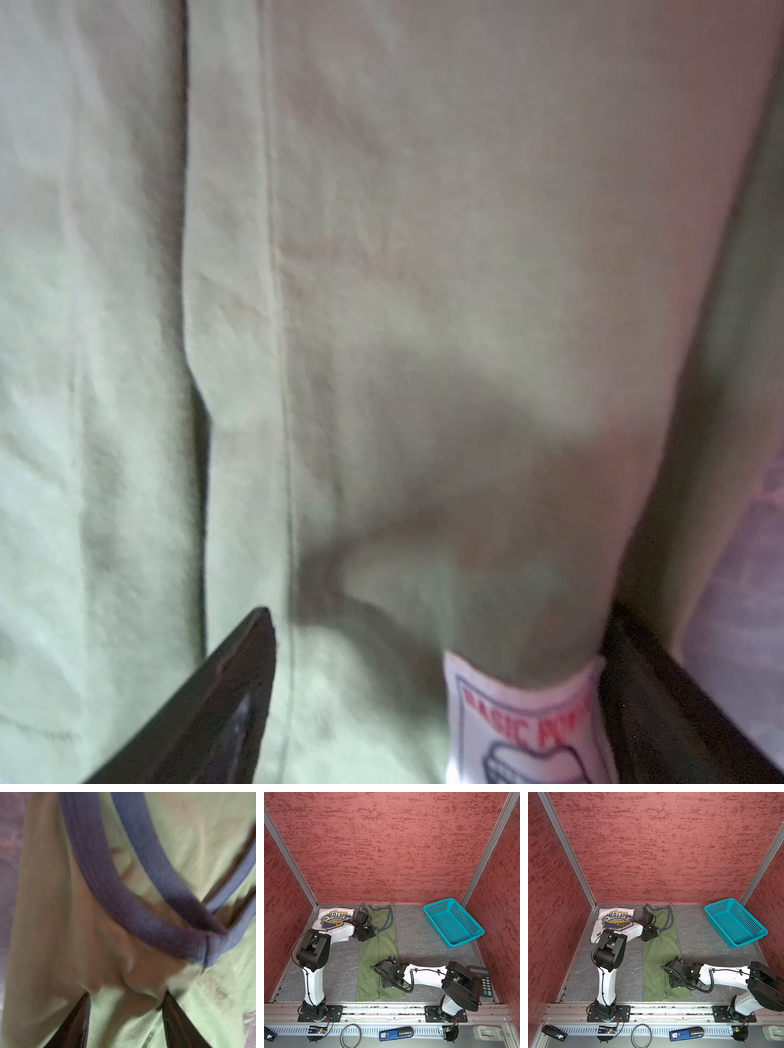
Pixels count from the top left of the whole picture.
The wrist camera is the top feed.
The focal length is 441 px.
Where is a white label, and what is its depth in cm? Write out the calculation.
Location: (529, 719)
Edges: (448, 718), (601, 718)
Apparent span = 601 - 448 = 153 px
Real span: about 3.0 cm
Distance from the camera = focal length * real span / apparent span = 441 * 3.0 / 153 = 8.6 cm
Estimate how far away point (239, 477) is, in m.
0.101
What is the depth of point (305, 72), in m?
0.080
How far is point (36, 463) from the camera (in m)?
0.111
